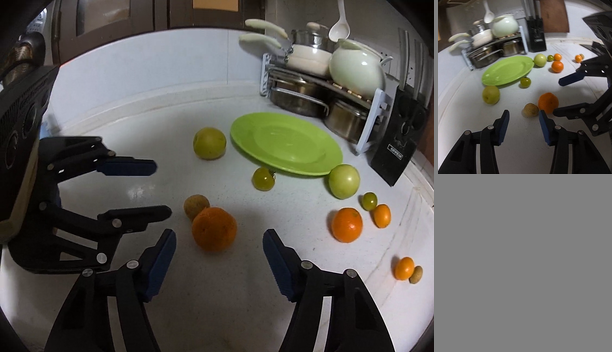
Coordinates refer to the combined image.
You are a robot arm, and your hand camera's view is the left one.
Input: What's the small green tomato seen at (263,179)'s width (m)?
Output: It measures about 0.029 m.
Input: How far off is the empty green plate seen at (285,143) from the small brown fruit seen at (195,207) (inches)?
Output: Just about 8.5 in.
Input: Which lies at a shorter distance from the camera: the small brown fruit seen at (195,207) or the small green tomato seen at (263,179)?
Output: The small brown fruit is nearer the lens.
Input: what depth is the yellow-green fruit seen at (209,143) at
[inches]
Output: Close to 9.0 in.
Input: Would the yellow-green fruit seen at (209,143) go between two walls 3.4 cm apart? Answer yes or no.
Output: No
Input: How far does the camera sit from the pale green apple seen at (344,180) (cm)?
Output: Maybe 17.5 cm.
